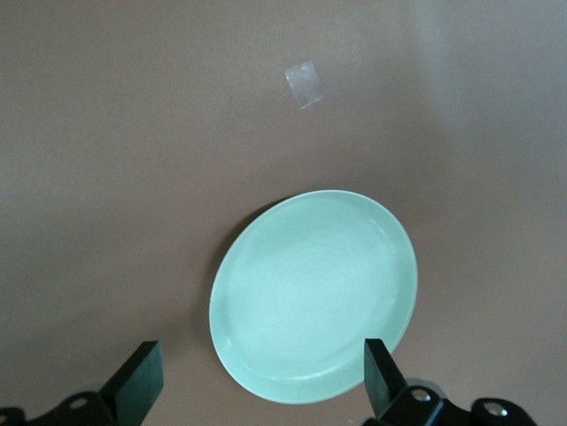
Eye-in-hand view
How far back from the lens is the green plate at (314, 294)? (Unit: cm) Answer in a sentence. From the lens, the green plate at (314, 294) is about 29.4cm away.
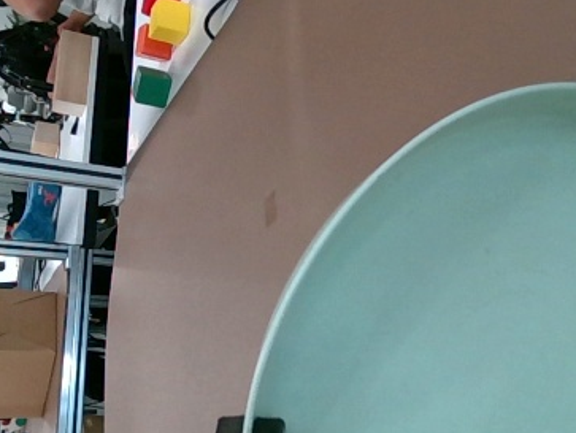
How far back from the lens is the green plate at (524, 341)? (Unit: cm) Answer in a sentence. From the lens, the green plate at (524, 341) is about 18.2cm away.
